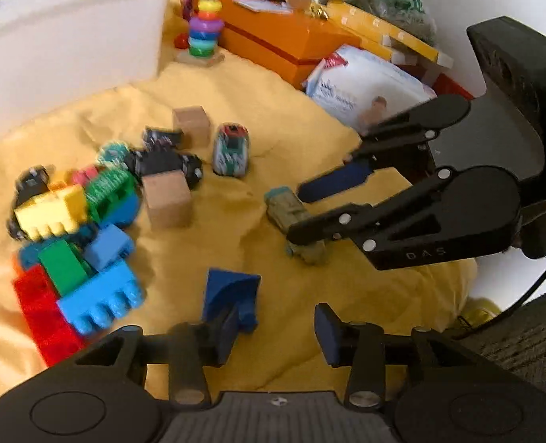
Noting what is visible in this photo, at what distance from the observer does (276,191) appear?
21.1cm

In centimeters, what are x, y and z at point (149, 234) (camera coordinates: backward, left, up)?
(-18.1, 8.0, -0.8)

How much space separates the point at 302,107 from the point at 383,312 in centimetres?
23.7

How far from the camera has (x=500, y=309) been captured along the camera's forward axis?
1.620 feet

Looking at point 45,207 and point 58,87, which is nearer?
point 45,207

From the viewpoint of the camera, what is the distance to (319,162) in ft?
0.876

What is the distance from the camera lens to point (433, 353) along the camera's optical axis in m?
0.074

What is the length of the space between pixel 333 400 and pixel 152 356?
5.8 centimetres

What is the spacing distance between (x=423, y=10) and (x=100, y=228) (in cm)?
50.6

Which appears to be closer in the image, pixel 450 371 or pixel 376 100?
pixel 450 371

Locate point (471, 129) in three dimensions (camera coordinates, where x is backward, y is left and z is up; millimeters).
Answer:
(-135, -112, 55)

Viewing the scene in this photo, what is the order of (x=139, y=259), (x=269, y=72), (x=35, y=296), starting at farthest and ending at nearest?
(x=269, y=72)
(x=139, y=259)
(x=35, y=296)

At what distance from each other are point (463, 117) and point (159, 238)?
205 mm

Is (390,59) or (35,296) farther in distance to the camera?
(390,59)

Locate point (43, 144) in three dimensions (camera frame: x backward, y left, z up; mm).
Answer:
(-192, 196, 70)

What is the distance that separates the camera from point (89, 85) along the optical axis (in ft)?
0.823

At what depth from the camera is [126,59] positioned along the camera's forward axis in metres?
0.262

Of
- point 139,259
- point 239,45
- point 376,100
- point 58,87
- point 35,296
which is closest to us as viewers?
point 35,296

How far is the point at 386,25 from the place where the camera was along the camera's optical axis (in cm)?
35.3

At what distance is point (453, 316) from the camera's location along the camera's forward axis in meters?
0.201

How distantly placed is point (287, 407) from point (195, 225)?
155 millimetres

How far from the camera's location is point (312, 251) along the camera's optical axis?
0.617ft

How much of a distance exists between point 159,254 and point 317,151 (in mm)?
176
